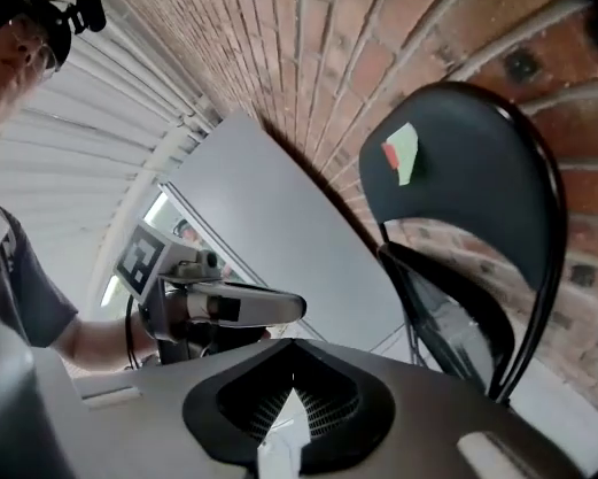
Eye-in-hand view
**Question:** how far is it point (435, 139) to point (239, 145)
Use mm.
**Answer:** about 766 millimeters

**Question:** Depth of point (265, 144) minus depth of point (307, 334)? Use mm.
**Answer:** about -133 millimeters

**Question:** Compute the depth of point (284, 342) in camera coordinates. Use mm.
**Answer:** about 91 millimeters

